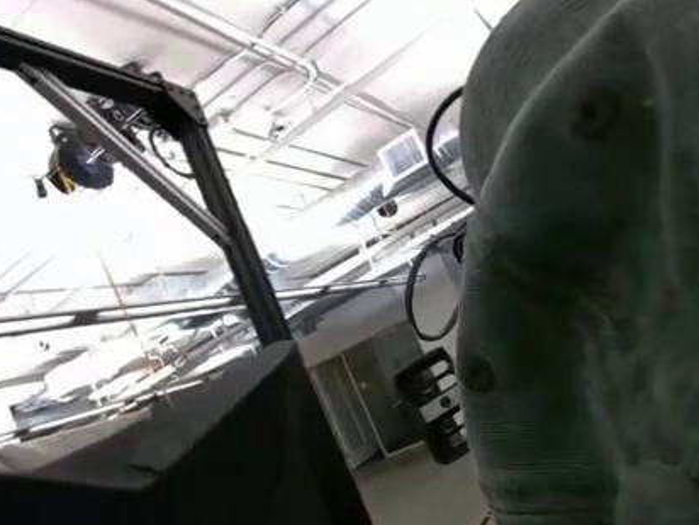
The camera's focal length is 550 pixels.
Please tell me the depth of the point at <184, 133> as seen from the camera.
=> 789 mm or so.
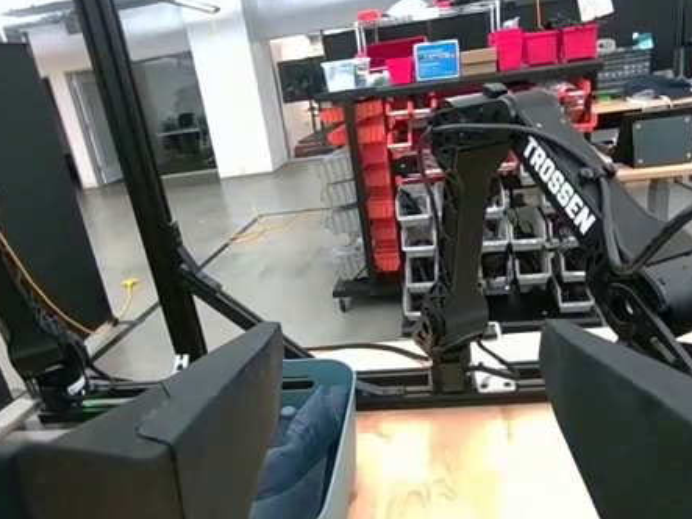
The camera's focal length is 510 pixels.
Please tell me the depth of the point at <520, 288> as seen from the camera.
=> 2370 mm or so.
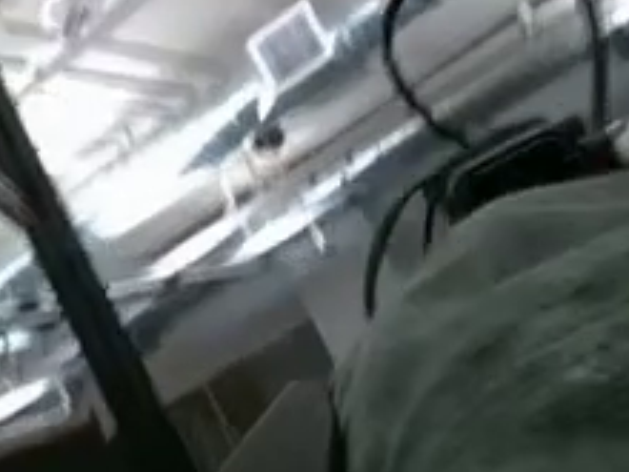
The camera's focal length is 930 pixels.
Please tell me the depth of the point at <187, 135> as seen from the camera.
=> 4625 mm or so.
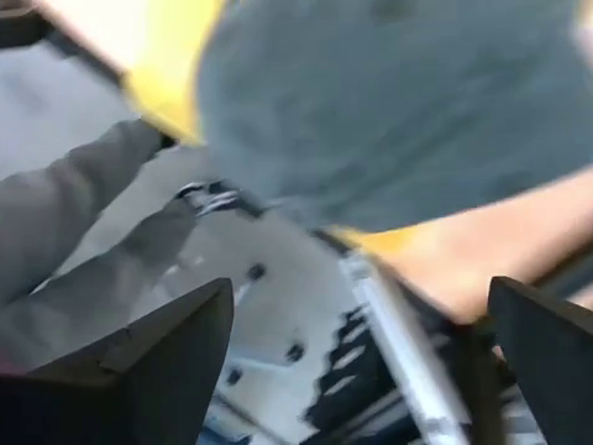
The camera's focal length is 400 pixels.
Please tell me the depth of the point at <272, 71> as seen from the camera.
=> 222 mm or so.
